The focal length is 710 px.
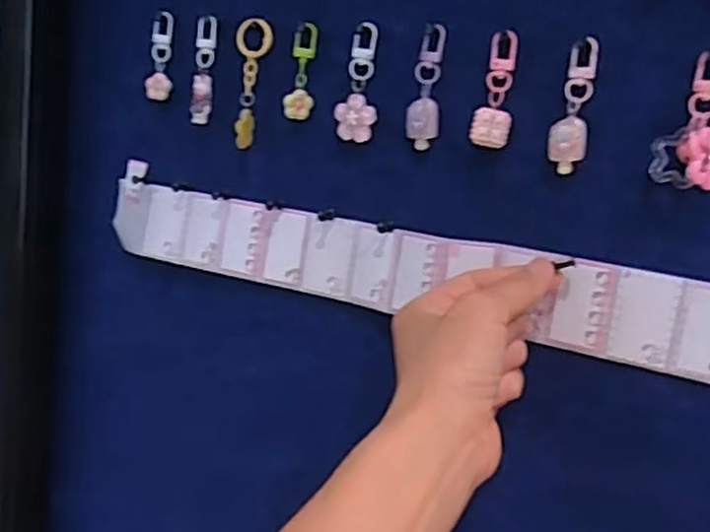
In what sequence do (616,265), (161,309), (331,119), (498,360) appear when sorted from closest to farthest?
(498,360), (616,265), (331,119), (161,309)

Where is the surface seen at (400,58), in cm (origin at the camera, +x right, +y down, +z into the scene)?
(2.7, -12.0, 41.3)

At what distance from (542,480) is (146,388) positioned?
11.55 inches

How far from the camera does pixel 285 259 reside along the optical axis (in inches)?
18.44

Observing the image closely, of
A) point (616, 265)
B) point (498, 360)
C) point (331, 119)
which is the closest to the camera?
point (498, 360)

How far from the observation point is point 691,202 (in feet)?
1.174

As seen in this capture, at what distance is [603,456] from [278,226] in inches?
9.52

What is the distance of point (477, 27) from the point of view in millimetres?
389

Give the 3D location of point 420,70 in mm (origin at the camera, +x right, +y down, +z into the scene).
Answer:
(38, -112, 408)

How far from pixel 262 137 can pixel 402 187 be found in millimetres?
104

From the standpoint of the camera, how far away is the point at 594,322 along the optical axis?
38.7cm

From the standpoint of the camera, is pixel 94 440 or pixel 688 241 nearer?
pixel 688 241

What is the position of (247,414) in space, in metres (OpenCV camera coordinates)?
(-0.075, 0.102, 0.491)

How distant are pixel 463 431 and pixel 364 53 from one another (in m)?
0.229

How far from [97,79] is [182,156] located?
0.325ft

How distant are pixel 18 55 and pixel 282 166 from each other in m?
0.206

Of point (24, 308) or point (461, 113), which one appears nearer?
point (461, 113)

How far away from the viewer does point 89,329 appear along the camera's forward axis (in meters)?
0.557

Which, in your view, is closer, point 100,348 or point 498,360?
point 498,360

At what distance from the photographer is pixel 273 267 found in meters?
0.471

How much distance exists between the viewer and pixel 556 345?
39.8cm

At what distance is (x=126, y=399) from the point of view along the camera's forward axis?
21.42 inches

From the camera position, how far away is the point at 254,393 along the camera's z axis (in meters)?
0.488
